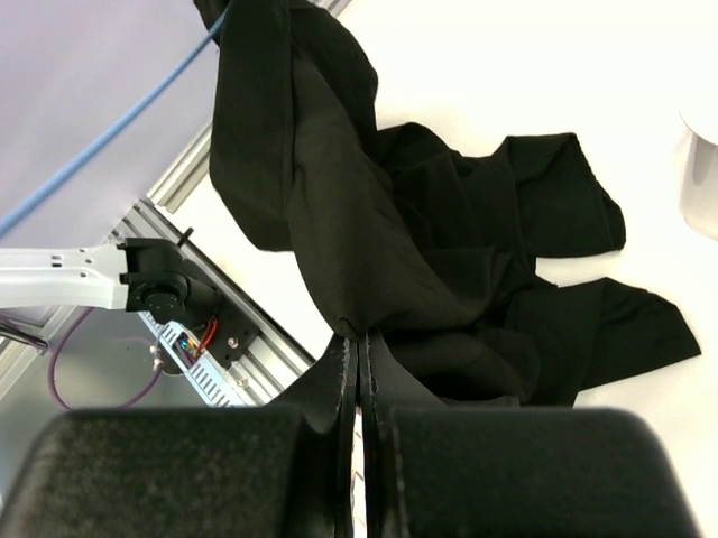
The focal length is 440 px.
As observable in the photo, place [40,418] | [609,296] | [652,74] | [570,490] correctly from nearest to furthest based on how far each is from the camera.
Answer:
[570,490] < [609,296] < [652,74] < [40,418]

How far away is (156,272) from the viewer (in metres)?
0.501

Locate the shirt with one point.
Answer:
(415, 224)

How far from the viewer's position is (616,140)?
1.591 ft

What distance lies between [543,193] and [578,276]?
0.100 meters

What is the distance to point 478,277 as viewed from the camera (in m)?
0.450

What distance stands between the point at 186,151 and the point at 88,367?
0.382 meters

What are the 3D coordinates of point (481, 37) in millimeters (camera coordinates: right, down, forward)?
(168, -337, 620)

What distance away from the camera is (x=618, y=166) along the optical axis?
473 mm

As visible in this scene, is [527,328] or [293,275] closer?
[527,328]

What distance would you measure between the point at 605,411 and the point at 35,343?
3.025 ft

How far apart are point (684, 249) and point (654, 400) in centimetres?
14.9

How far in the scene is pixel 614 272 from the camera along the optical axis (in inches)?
17.11

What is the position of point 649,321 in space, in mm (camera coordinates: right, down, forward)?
(263, 44, 401)

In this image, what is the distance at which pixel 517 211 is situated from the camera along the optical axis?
48.1 centimetres

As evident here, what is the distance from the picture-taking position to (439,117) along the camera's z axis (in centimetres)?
59.6

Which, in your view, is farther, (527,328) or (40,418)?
(40,418)

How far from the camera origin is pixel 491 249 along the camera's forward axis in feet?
1.523
